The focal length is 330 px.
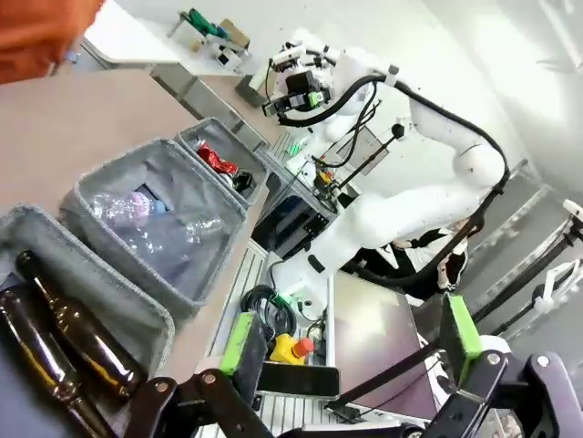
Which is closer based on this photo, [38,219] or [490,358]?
[490,358]

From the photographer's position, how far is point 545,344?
2036 millimetres

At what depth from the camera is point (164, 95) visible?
0.915 metres

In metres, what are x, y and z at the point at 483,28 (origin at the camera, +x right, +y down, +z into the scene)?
(1.608, -1.644, 2.091)

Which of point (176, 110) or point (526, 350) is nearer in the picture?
point (176, 110)

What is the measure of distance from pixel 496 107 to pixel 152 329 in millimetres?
3863

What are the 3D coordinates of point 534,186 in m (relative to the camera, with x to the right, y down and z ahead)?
(2.754, -0.429, 3.022)

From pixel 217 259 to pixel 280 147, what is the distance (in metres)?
1.704

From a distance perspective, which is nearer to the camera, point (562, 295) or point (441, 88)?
point (562, 295)

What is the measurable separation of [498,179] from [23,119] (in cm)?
92.3

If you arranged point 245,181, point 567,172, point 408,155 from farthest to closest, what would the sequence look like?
point 408,155 > point 567,172 > point 245,181

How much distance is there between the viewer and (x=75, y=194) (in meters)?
0.313

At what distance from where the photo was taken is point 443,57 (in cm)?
283.1

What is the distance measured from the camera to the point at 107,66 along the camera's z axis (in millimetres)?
866

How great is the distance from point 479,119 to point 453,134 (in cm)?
315.4

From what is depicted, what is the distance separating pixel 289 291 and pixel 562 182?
11.164 ft

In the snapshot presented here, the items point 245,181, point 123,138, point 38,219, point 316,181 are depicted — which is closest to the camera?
point 38,219

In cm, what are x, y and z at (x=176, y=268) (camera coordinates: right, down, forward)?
(-18.3, 7.0, 49.8)

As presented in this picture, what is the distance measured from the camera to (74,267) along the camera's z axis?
27.6cm

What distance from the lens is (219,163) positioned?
780 millimetres

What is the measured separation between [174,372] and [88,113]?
0.538 metres

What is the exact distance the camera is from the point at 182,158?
1.887 ft

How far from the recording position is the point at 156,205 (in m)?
0.520
